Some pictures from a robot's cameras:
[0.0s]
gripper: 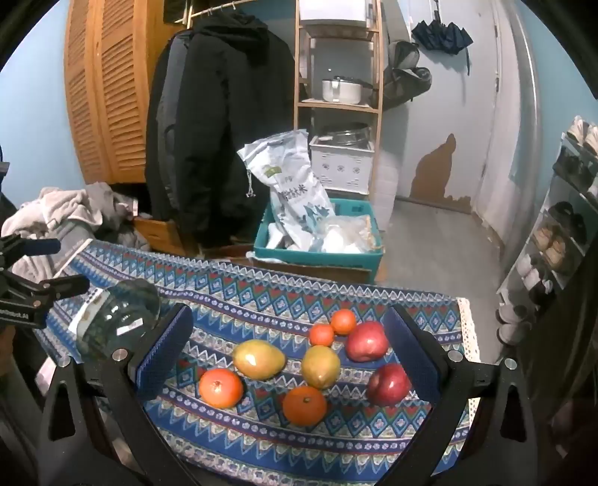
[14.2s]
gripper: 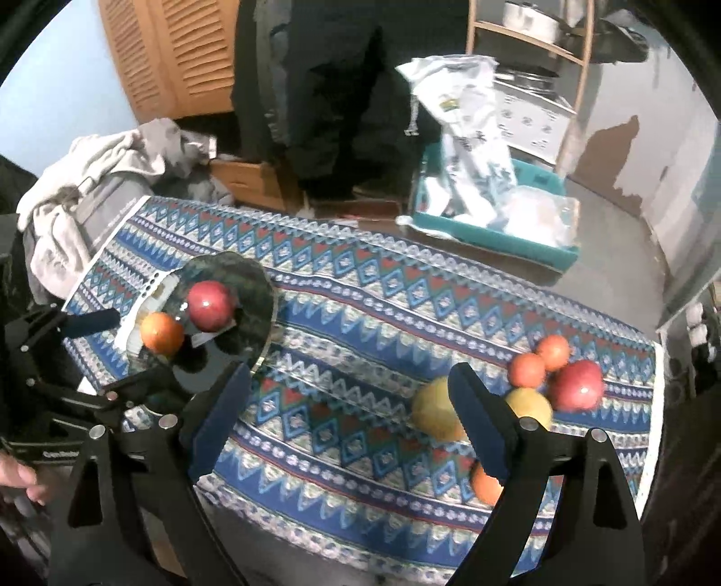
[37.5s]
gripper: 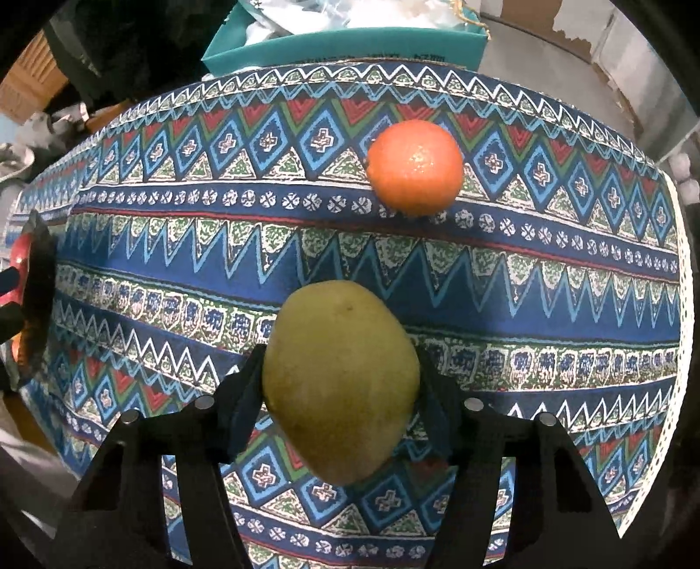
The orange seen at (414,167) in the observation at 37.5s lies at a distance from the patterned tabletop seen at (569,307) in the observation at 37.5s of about 12.5 cm.
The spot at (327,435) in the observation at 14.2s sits 26.4 cm from the camera.
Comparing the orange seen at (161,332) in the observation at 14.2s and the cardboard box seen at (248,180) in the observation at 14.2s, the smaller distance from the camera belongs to the orange.
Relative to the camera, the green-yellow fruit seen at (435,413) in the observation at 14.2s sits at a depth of 23.2 cm.
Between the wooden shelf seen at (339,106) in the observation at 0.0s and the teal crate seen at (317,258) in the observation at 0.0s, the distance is 51.2 cm.
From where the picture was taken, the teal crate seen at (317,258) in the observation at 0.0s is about 60.0 cm away.
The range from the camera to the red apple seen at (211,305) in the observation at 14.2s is 30.7 cm.
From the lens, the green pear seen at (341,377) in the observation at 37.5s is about 8.0 cm away.
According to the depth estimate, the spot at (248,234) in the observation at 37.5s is 15.4 cm from the camera.
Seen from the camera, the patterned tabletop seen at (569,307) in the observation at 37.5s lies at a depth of 11.9 cm.
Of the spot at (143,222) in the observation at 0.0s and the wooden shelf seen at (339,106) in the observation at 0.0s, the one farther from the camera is the spot at (143,222) in the observation at 0.0s.
